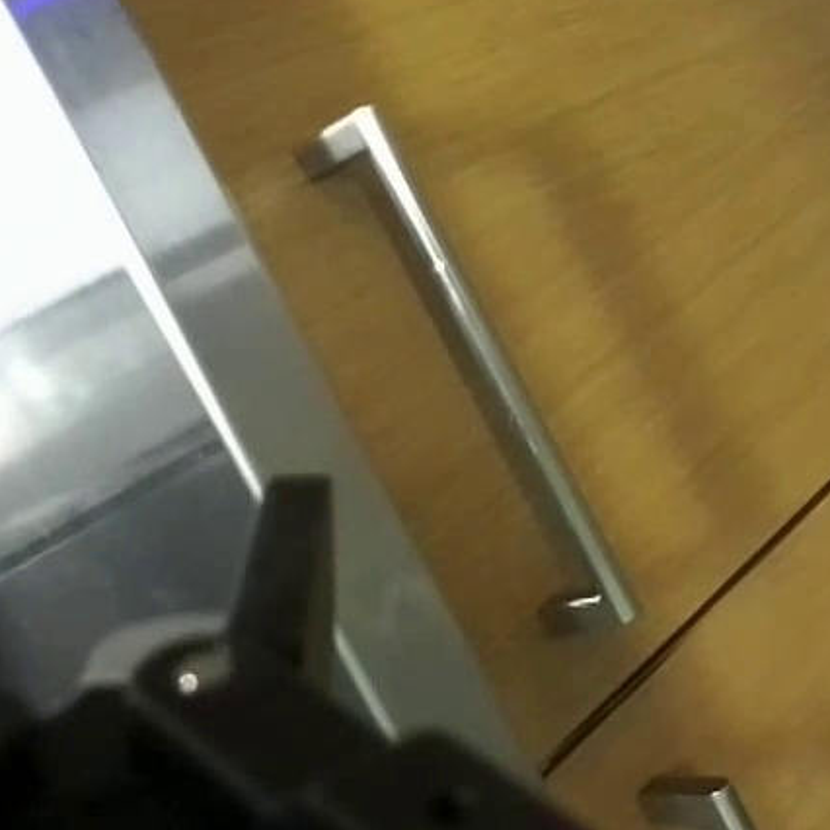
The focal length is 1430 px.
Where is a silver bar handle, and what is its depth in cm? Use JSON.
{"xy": [688, 799], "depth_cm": 44.6}
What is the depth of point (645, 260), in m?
0.537
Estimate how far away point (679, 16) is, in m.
0.601
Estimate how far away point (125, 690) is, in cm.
11.4
